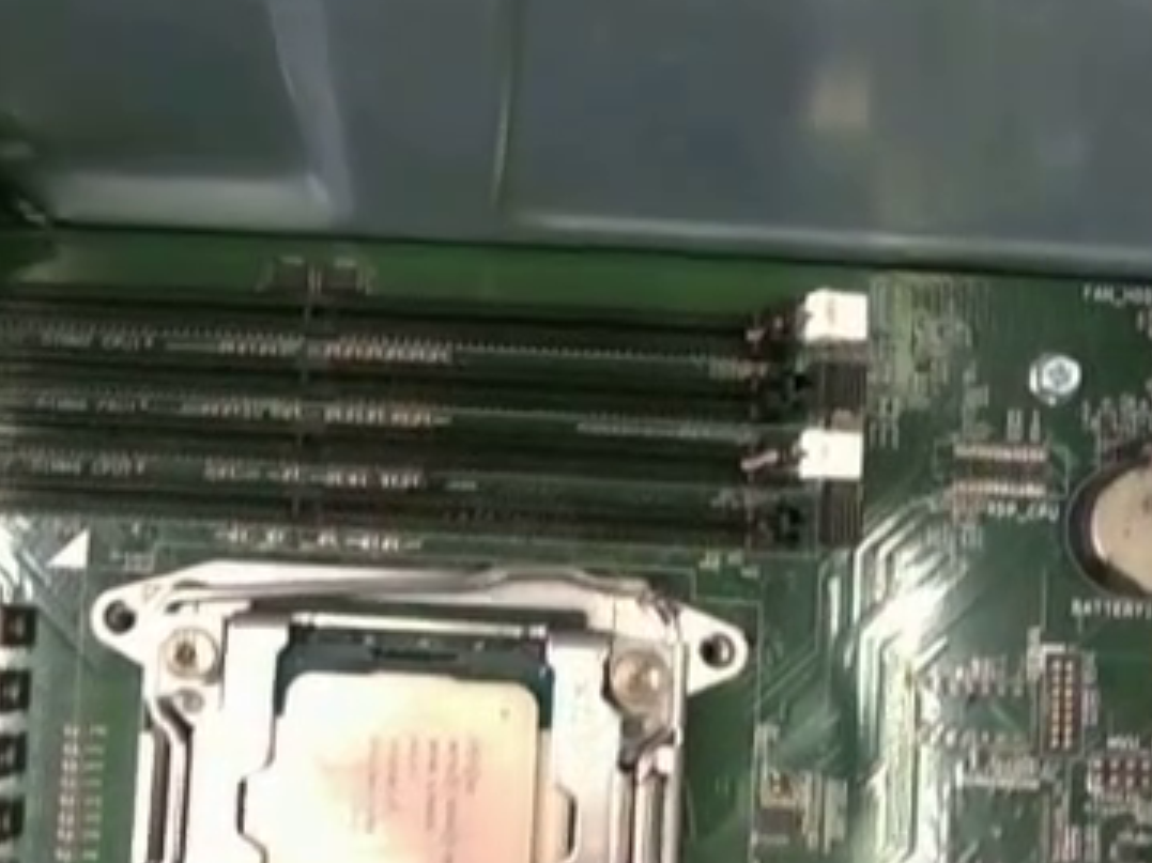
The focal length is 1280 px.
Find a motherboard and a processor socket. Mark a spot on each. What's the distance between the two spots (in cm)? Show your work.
Motherboard: pixel (33, 697), depth ≈ 20.2 cm
Processor socket: pixel (405, 835), depth ≈ 19.1 cm
Difference in the image plane ≈ 6.2 cm
Depth difference = 20.2 − 19.1 = 1.1 cm
Distance = √(difference in the image plane² + depth difference²) = √(6.2² + 1.1²) = 6.3 cm
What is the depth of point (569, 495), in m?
0.200
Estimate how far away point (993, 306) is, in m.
0.203
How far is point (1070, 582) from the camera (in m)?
0.200
